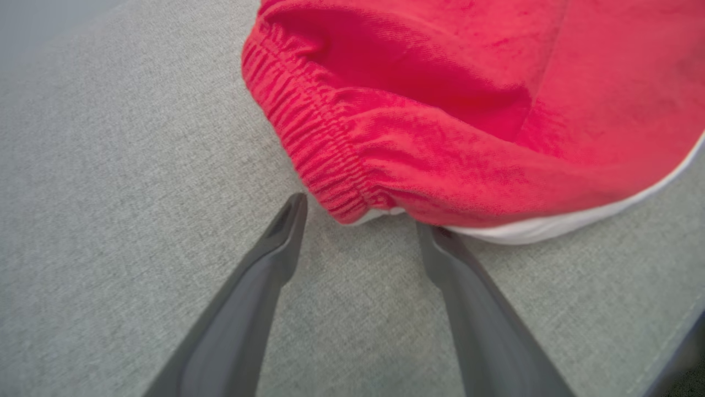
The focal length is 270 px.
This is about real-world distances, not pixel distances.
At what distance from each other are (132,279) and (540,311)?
17.0 cm

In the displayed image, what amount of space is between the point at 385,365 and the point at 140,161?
0.154m

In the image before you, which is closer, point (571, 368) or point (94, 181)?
point (571, 368)

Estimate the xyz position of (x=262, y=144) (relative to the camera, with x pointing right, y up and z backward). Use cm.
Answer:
(-4.6, 2.3, -13.7)

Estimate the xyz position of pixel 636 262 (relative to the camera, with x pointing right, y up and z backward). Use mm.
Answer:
(124, -31, -110)

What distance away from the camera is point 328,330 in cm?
10.2

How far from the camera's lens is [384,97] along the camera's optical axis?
0.091 meters

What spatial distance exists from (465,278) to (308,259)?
6.3 centimetres

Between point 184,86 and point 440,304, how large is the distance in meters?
0.185

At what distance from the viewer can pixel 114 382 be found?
0.097m

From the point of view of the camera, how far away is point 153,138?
0.146 metres

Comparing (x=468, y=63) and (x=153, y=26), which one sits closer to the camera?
(x=468, y=63)

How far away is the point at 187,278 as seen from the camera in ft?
0.366

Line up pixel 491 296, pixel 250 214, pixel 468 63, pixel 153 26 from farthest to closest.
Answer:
1. pixel 153 26
2. pixel 250 214
3. pixel 468 63
4. pixel 491 296

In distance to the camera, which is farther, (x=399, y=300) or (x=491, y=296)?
(x=399, y=300)

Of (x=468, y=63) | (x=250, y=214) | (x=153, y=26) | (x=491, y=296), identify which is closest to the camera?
(x=491, y=296)

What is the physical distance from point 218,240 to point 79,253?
0.231ft

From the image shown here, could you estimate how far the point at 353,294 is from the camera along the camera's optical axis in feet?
0.348

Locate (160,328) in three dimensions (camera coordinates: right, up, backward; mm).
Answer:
(-77, -56, -104)

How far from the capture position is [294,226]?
0.290 ft

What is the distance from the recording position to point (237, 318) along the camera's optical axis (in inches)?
2.43

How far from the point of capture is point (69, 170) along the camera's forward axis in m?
0.144

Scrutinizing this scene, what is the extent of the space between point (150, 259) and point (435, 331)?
0.407 feet
